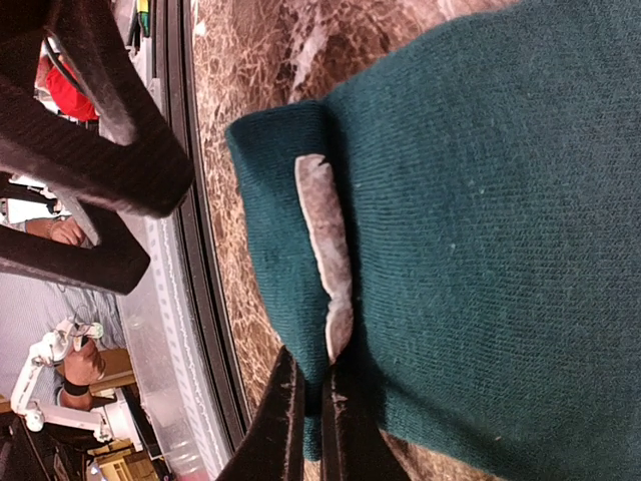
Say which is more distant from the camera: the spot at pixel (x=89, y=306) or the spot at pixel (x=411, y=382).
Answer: I'd go with the spot at pixel (x=89, y=306).
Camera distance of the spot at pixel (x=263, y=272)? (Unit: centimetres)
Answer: About 7.9 cm from the camera.
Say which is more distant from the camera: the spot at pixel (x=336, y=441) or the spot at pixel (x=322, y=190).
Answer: I'd go with the spot at pixel (x=322, y=190).
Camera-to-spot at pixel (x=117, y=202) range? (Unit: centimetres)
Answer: Around 5.4 cm.
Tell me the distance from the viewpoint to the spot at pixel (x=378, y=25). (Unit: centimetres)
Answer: The spot at pixel (x=378, y=25) sits about 6.6 cm away.
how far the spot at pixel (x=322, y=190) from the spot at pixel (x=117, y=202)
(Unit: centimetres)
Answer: The distance is about 4.0 cm.
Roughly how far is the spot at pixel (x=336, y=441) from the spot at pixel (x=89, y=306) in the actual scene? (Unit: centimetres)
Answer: It's about 97.1 cm.
